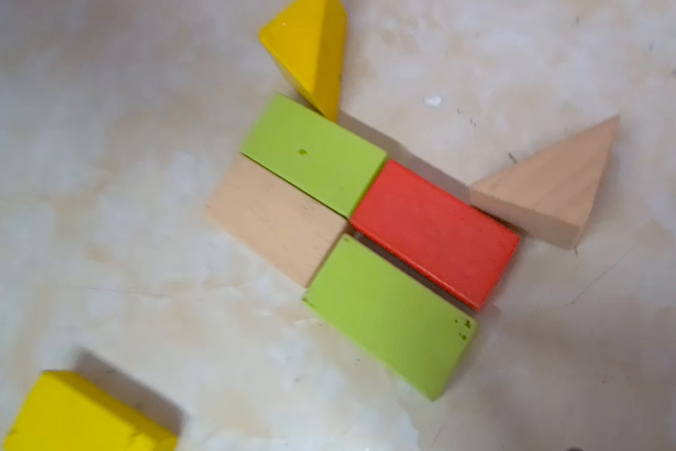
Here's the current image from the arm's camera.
If the wood wedge at <547, 191> tows the yellow wedge at <309, 42> behind it, which way is the pair heading in the image, left or right? Right
Putting the wood wedge at <547, 191> into the spot the wood brick at <273, 216> currently occupies means moving it which way in the image, left or right? Left
A mislabeled point sits on the lime brick at <312, 153> although it was supposed to mark the red-orange brick at <434, 230>. Is the mistake an offset to the left or right? Left
To wedge a folded napkin into the gap between the yellow wedge at <309, 42> and the red-orange brick at <434, 230>, which side of the yellow wedge at <309, 42> should it go against, from the camera's view: left or right? Right
Reading the picture as a north-up map, is the red-orange brick at <434, 230> further north than the yellow wedge at <309, 42>? No
